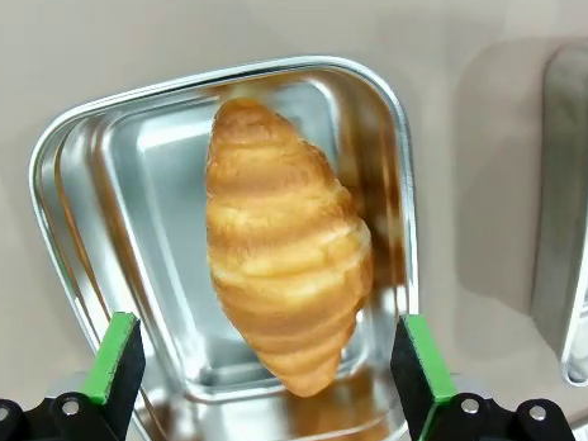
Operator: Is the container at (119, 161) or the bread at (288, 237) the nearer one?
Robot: The bread
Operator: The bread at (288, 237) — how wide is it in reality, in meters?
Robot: ~0.062 m
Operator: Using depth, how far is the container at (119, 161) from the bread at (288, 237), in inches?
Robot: ~3.3 in
